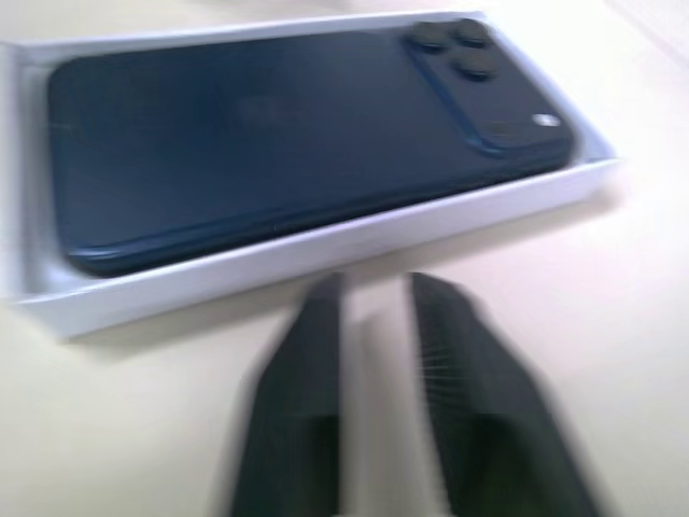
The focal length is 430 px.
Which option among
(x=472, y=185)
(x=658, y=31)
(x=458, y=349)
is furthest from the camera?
(x=658, y=31)

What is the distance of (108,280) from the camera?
0.318 ft

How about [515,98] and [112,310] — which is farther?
[515,98]

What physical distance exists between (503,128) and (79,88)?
13.3 cm

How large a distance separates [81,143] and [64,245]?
0.094 feet

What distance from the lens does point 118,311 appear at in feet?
0.34

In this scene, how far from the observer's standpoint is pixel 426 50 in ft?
0.54

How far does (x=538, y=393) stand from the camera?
0.217 ft

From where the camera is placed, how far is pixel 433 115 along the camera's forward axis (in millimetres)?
145

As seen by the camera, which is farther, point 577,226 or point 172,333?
point 577,226

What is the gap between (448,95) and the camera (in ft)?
0.49

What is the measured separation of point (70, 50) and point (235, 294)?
0.10m

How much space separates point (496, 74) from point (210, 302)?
0.440 feet

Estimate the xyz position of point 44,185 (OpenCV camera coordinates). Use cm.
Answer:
(-7.5, -1.8, 10.7)

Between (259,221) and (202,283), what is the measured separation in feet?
0.07

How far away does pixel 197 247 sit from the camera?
101mm

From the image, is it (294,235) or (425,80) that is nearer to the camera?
(294,235)

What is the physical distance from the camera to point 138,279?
0.318 feet

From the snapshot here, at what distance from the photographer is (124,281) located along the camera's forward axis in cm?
9.6

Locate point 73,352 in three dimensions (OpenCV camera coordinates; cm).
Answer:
(-6.7, 2.4, 10.6)

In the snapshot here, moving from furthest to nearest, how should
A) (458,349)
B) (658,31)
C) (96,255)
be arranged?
(658,31) → (96,255) → (458,349)

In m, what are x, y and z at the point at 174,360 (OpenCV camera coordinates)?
(-0.042, 0.026, 0.107)

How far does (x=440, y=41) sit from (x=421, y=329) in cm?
12.9
